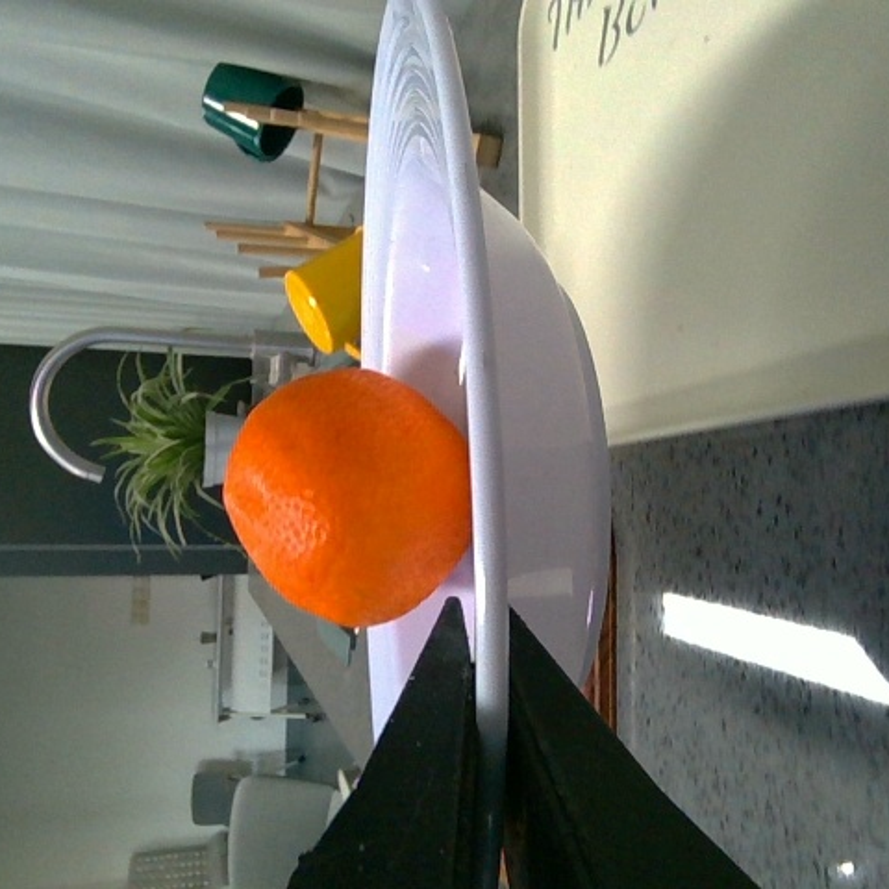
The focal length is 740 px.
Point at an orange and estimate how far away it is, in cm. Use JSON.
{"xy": [347, 471], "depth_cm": 14.5}
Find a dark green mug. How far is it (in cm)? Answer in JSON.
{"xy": [232, 82], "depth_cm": 64.0}
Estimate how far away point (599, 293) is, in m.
0.331
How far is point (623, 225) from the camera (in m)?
0.313
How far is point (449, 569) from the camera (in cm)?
15.4
